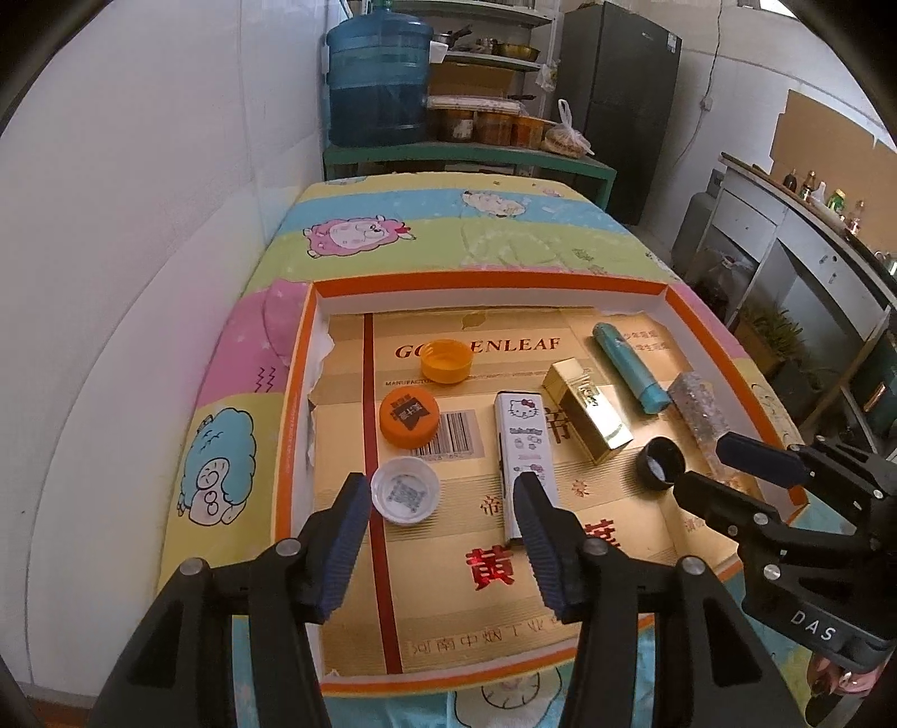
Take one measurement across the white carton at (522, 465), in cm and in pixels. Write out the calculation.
Real size ≈ 2.6 cm
Edge pixels: (499, 468), (552, 463)
Apparent size = √((552 − 499)² + (468 − 463)²) = 53 px
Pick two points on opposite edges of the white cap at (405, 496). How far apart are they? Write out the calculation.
Real size ≈ 3.0 cm
Edge pixels: (403, 457), (408, 524)
Apparent size = √((408 − 403)² + (524 − 457)²) = 67 px
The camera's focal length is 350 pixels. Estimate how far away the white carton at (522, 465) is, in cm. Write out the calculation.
Distance from the camera = focal length × real size ÷ apparent size = 350 × 2.6 ÷ 53 = 17.2 cm
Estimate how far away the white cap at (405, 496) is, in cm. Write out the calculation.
Distance from the camera = focal length × real size ÷ apparent size = 350 × 3.0 ÷ 67 = 15.7 cm
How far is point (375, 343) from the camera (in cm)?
22.1
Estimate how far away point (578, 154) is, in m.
0.76
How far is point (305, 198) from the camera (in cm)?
44.1
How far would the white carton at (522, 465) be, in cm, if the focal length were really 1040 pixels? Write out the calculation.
Distance from the camera = focal length × real size ÷ apparent size = 1040 × 2.6 ÷ 53 = 51.0 cm
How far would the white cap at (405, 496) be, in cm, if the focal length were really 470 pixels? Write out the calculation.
Distance from the camera = focal length × real size ÷ apparent size = 470 × 3.0 ÷ 67 = 21.0 cm
